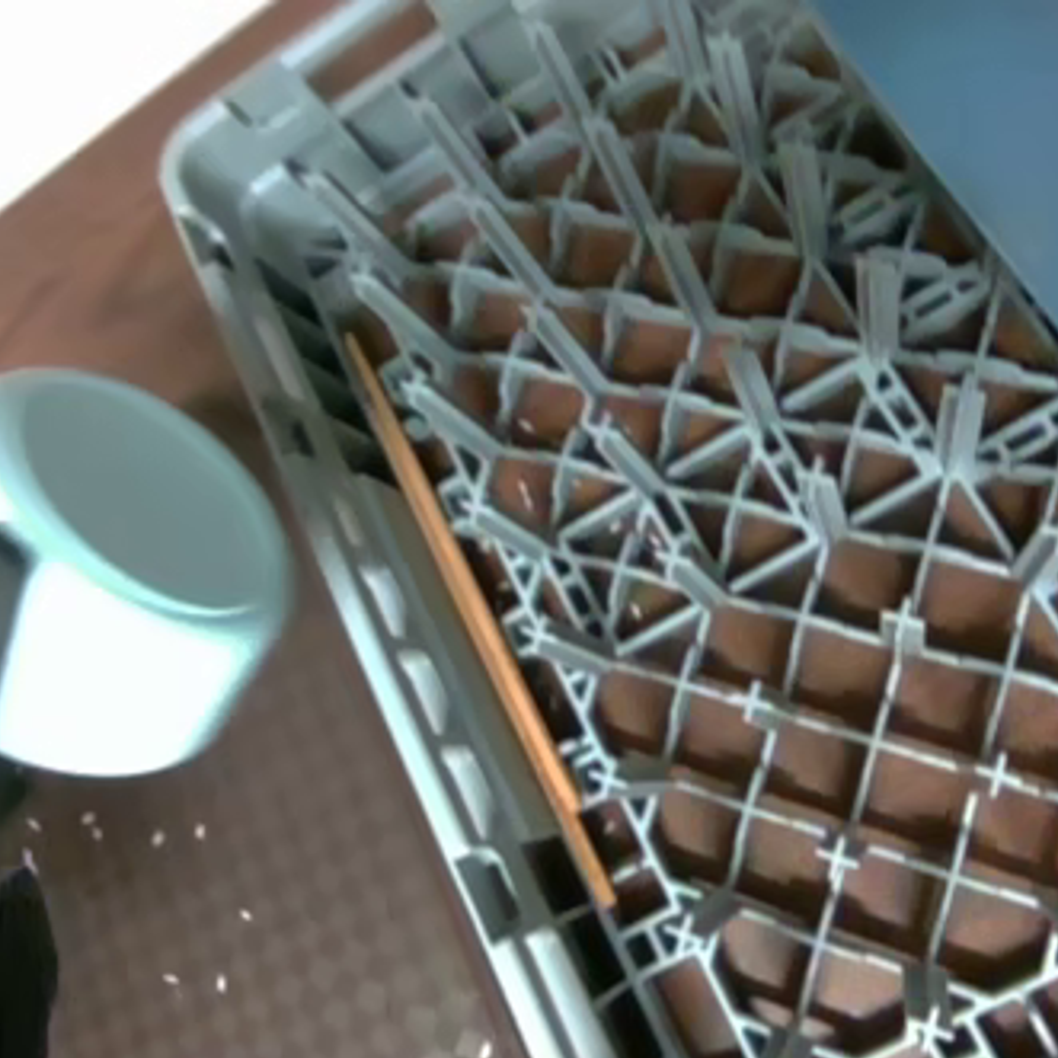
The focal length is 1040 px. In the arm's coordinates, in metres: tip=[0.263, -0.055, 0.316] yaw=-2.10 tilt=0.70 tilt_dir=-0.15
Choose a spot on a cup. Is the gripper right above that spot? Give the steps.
Cup: at (59, 458)
Spot straight below the gripper: (830, 833)
Error right in the picture ~ -0.166 m
Error up in the picture ~ 0.094 m
Picture right, in the arm's axes = (cos(yaw), sin(yaw)) = (cos(-2.10), sin(-2.10)) = (-0.505, -0.863)
Picture up, in the arm's axes = (-sin(yaw), cos(yaw)) = (0.863, -0.505)
Move = error right * picture right + error up * picture up = -0.166 * (-0.505, -0.863) + 0.094 * (0.863, -0.505) = (0.165, 0.096) m
Goal = tip + move = (0.263, -0.055) + (0.165, 0.096) = (0.428, 0.041) m
Distance to move = sqrt(0.165**2 + 0.096**2) = 0.191 m
Lined up (within 0.02 m)? 0.191 >= 0.02, so no
